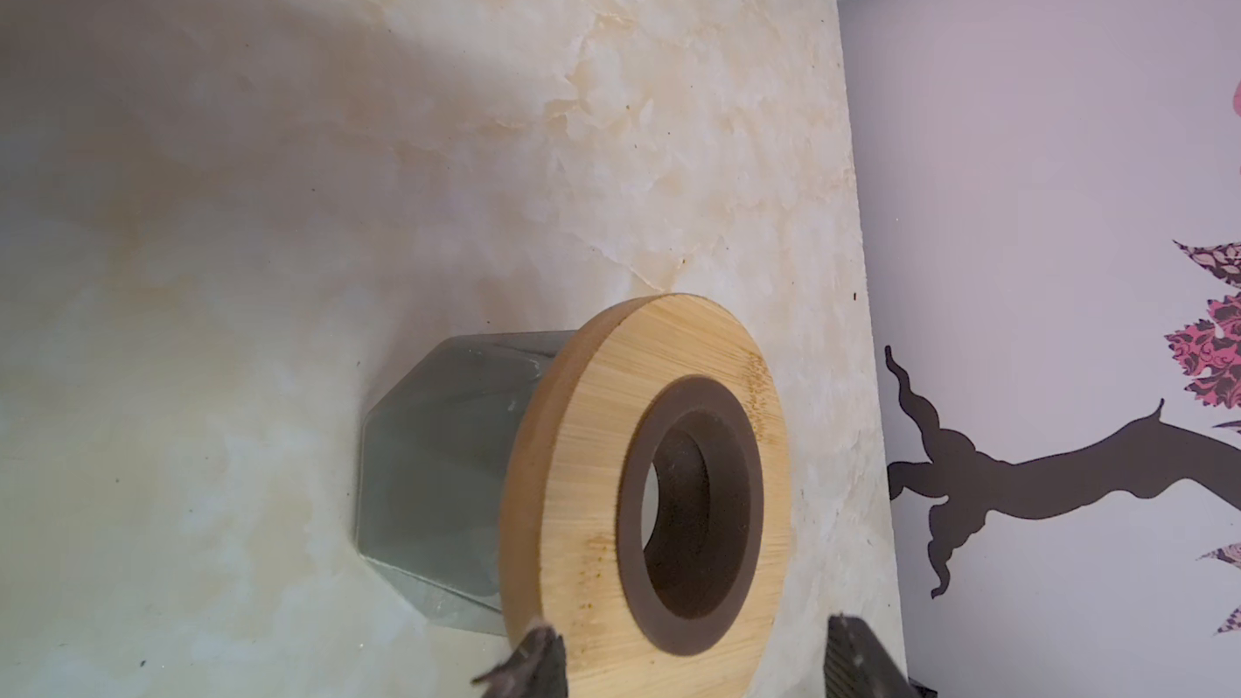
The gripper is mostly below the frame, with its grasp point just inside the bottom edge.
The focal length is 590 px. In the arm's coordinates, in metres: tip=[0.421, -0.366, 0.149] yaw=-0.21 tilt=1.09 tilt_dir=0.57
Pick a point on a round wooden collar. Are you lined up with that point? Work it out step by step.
Round wooden collar: at (656, 388)
Going straight down, the gripper lands at: (315, 575)
Offset right in the image ≈ 0.021 m
Offset up in the image ≈ 0.045 m
Image right, in the arm's axes = (cos(yaw), sin(yaw)) = (cos(-0.21), sin(-0.21)) = (0.978, -0.208)
Image up, in the arm's axes = (-sin(yaw), cos(yaw)) = (0.208, 0.978)
Move = offset right × image right + offset up × image up = 0.021 × (0.978, -0.208) + 0.045 × (0.208, 0.978) = (0.030, 0.040) m
New position = tip + move = (0.421, -0.366) + (0.030, 0.040) = (0.451, -0.326) m
Length of the move = √(0.030² + 0.040²) = 0.050 m
Lined up (within 0.02 m)? 0.050 ≥ 0.02, so no
